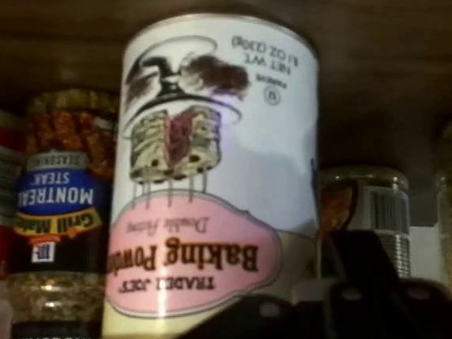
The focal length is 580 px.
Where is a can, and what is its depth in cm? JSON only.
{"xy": [212, 225], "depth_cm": 15.3}
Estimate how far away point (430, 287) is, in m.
0.130
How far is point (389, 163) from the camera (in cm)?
29.3
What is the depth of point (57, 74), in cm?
20.5
